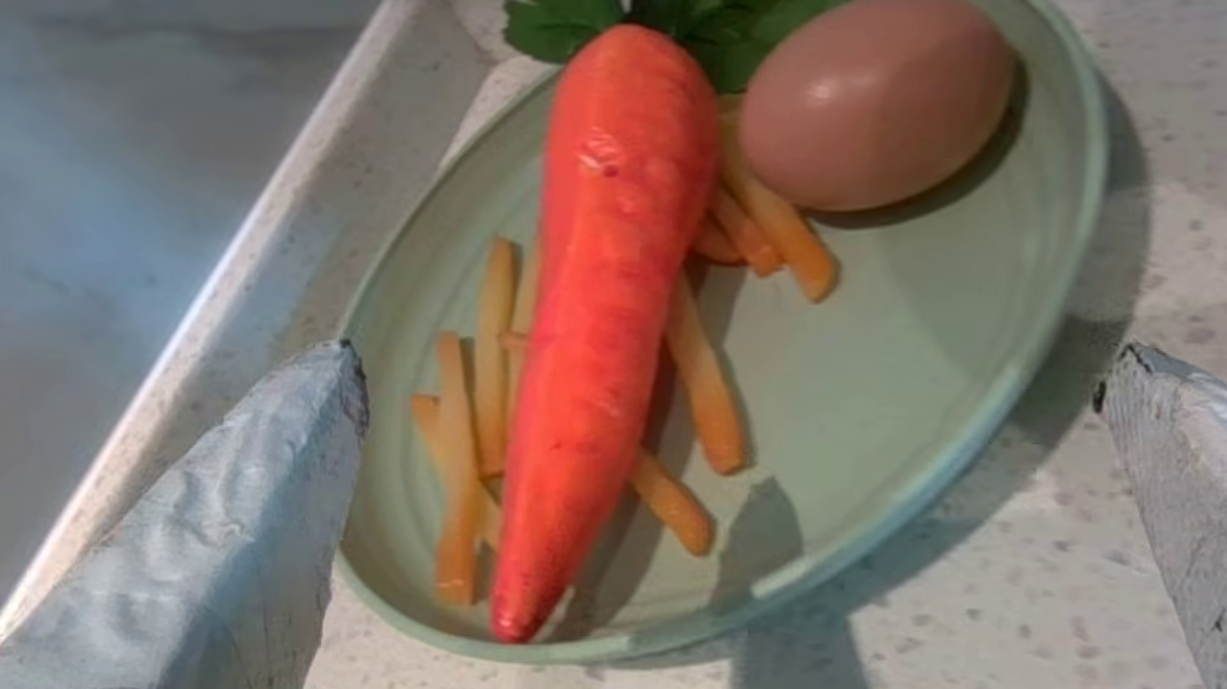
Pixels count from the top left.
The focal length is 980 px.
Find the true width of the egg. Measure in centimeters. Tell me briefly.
The width across the egg works out to 6 centimetres.

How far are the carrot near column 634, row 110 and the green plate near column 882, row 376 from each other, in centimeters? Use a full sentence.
The segment joining the carrot near column 634, row 110 and the green plate near column 882, row 376 has a length of 8 centimetres.

